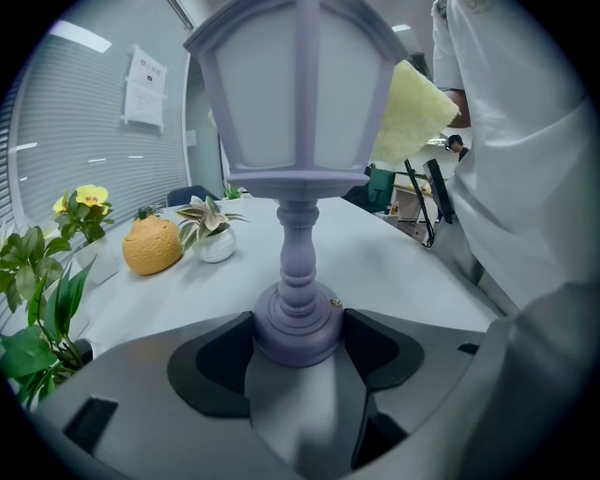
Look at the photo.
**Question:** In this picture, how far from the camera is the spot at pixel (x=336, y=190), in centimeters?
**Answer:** 4.5 centimeters.

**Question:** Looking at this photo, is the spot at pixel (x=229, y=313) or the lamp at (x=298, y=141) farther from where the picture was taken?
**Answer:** The spot at pixel (x=229, y=313).

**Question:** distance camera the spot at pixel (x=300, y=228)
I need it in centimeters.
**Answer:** 6.0 centimeters.

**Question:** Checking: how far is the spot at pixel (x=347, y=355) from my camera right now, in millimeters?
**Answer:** 83 millimeters.

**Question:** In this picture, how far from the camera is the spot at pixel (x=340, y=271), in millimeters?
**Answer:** 172 millimeters.

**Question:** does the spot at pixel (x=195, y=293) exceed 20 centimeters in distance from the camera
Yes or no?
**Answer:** No.

